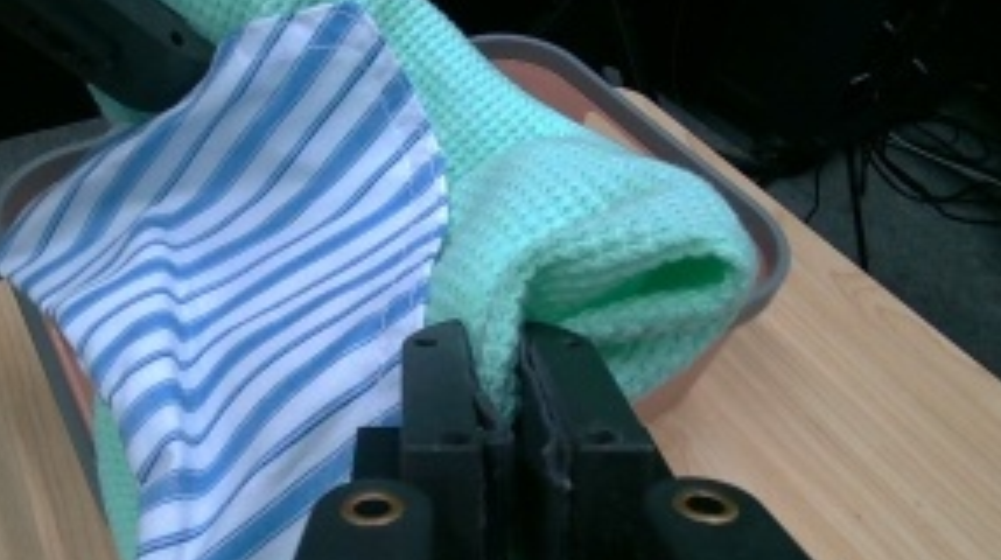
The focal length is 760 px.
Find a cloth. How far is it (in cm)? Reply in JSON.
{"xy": [222, 253], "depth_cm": 14.7}
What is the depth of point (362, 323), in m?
0.12
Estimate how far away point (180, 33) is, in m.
0.15
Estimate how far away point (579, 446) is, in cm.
7.3
